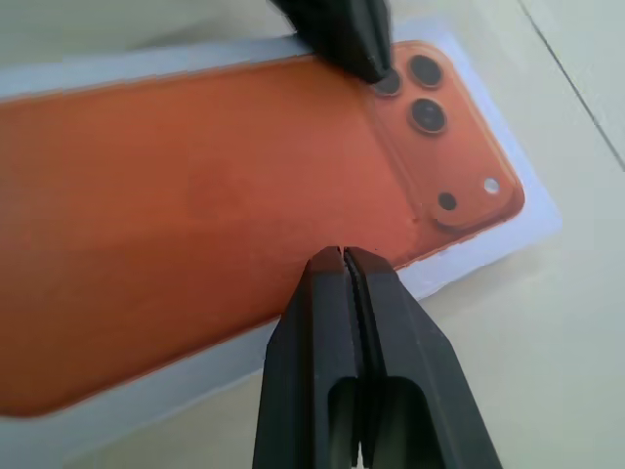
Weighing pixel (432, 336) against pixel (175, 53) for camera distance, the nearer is pixel (432, 336).
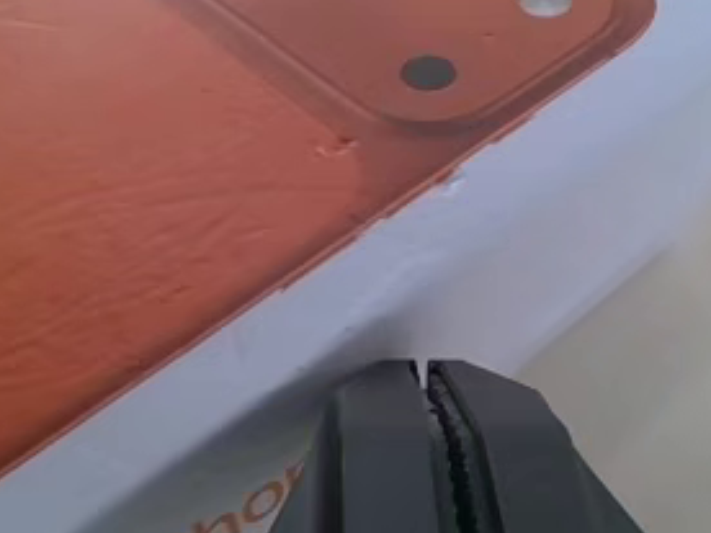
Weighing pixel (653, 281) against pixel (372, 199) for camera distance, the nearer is pixel (372, 199).
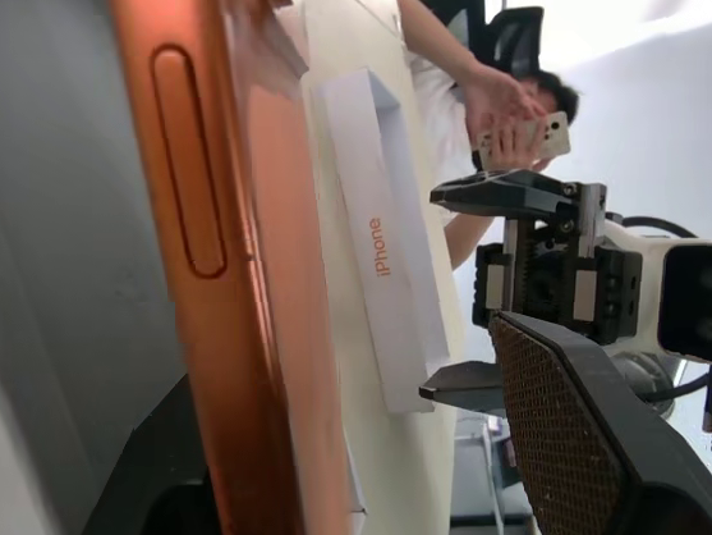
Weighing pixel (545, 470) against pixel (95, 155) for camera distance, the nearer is pixel (545, 470).
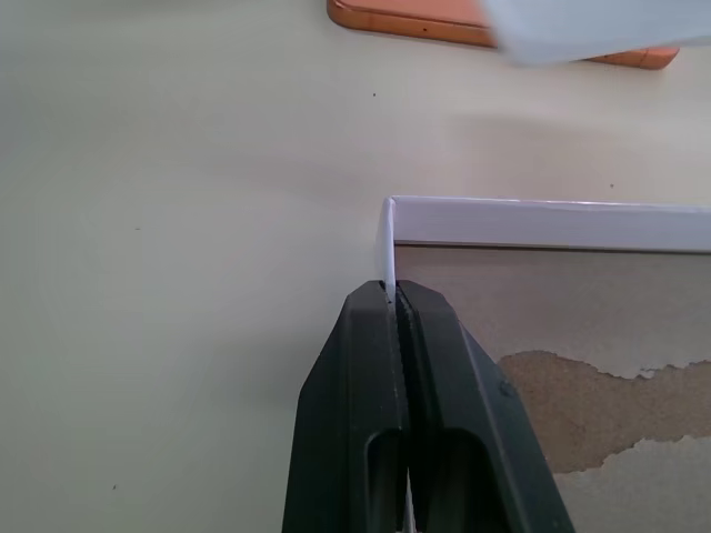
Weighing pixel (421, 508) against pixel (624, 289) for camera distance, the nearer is pixel (421, 508).
